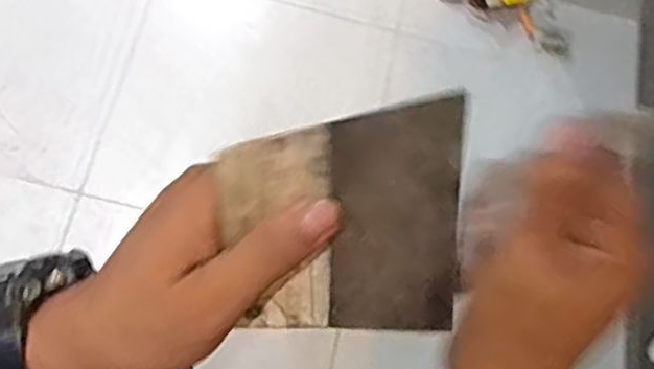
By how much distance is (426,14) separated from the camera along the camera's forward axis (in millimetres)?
1857

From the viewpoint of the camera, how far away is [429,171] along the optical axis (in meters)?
0.288

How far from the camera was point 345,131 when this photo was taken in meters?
0.276

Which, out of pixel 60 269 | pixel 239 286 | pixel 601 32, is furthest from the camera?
pixel 601 32

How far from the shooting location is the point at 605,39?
6.005 feet

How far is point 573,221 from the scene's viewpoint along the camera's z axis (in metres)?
0.295

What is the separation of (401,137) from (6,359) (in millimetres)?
187

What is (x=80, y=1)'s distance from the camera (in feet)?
5.687

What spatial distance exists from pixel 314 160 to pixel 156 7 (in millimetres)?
1625

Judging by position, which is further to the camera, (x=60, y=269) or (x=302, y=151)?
(x=60, y=269)

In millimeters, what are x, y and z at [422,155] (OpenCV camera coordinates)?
(38, -12, 284)

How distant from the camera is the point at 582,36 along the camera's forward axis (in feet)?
6.072

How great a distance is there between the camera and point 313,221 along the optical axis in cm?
27.6

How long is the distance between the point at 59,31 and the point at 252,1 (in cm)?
48.4

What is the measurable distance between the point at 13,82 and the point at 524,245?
1.579 meters

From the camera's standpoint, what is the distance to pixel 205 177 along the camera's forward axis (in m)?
0.275

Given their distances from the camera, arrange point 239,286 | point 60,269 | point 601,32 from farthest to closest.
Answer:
point 601,32, point 60,269, point 239,286

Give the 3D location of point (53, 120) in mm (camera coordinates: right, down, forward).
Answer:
(-628, -146, 1618)

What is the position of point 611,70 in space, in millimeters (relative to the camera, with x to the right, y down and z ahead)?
(737, -295, 1848)

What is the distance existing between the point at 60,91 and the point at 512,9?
1.148m

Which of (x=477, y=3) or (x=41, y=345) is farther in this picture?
(x=477, y=3)

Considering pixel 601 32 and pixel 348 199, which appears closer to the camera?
pixel 348 199

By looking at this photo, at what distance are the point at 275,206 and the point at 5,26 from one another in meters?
1.636
